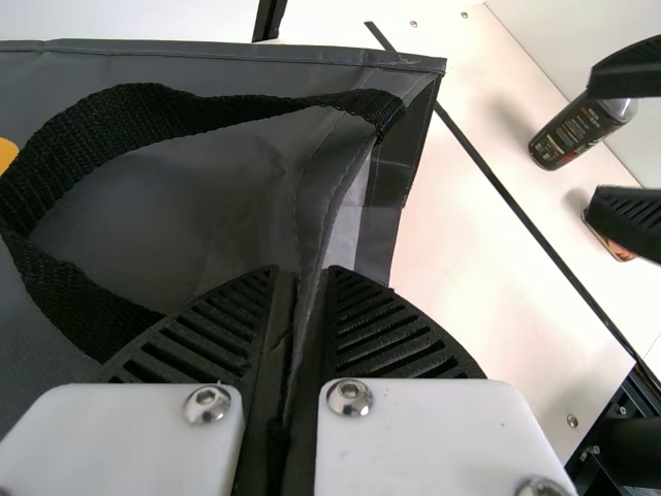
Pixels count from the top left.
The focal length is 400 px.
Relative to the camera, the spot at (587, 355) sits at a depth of 19 inches.
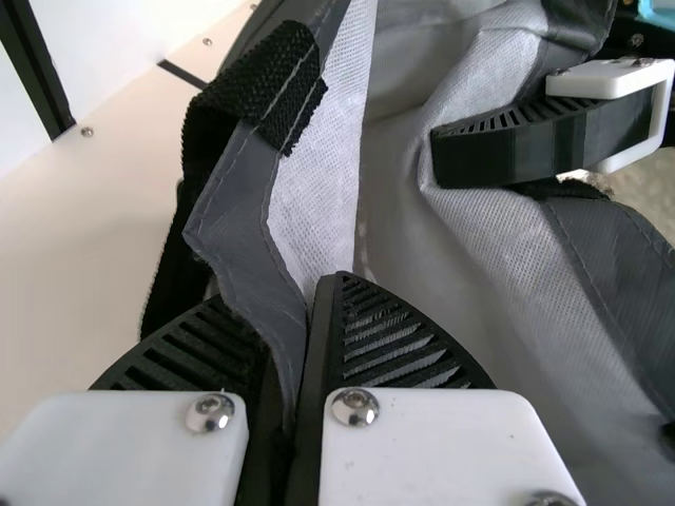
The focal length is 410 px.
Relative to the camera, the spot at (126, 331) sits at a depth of 17 inches.
